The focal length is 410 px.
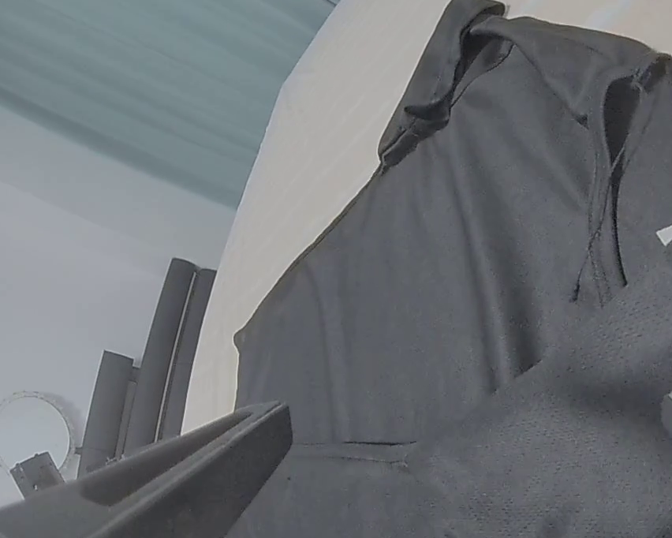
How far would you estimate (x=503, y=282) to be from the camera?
0.183 m

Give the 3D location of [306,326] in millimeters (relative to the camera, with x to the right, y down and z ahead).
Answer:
(-29, 55, 412)

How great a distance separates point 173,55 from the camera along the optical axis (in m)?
1.879

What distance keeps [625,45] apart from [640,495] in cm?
18.8

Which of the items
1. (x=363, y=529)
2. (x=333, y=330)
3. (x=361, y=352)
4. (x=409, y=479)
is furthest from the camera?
(x=333, y=330)

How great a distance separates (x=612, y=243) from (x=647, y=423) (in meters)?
0.070

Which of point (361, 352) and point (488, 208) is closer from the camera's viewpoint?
point (488, 208)

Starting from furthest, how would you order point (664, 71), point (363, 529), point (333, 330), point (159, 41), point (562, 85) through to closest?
point (159, 41) → point (333, 330) → point (363, 529) → point (562, 85) → point (664, 71)

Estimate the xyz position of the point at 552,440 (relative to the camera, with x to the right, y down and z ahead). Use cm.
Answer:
(7.3, 6.4, 12.9)

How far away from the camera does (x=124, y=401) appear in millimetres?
2182

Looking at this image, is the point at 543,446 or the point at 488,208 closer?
the point at 543,446

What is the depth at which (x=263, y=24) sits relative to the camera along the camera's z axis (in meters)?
1.655

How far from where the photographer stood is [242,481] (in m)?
0.085

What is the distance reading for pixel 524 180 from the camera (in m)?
0.189

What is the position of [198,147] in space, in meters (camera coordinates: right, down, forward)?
(-0.843, -0.690, 2.421)

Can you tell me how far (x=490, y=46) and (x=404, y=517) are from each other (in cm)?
29.6

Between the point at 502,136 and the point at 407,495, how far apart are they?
203 mm

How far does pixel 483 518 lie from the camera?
0.148 m

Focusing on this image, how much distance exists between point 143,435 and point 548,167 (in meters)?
2.436

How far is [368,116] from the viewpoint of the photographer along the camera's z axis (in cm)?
46.0

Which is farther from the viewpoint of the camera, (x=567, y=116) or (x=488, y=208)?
(x=488, y=208)

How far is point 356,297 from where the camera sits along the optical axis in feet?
1.084

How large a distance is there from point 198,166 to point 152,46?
0.844 metres
